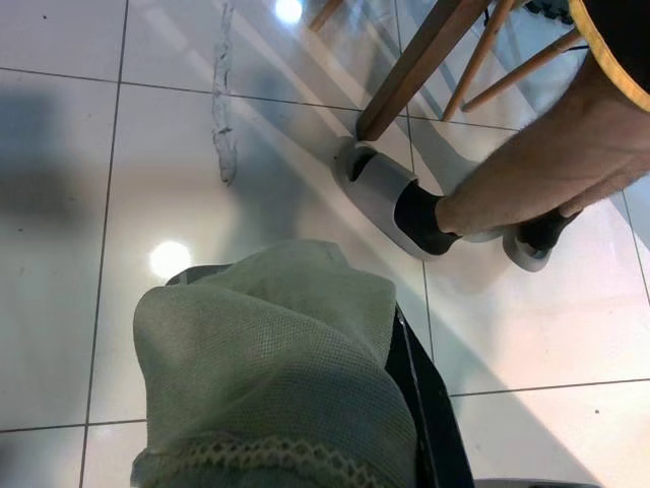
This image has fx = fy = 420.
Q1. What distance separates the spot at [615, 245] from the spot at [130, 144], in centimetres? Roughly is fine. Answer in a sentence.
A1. The 3D distance between the spot at [615, 245] and the spot at [130, 144] comes to 104 cm.

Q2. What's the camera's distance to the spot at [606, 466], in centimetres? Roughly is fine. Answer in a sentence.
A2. The estimated depth of the spot at [606, 466] from the camera is 80 cm.

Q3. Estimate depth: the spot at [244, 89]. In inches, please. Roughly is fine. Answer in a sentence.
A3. The estimated depth of the spot at [244, 89] from the camera is 31 in.

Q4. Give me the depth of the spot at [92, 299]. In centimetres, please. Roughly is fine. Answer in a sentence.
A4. In this image, the depth of the spot at [92, 299] is roughly 64 cm.

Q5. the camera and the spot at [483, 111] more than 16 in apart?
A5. Yep.

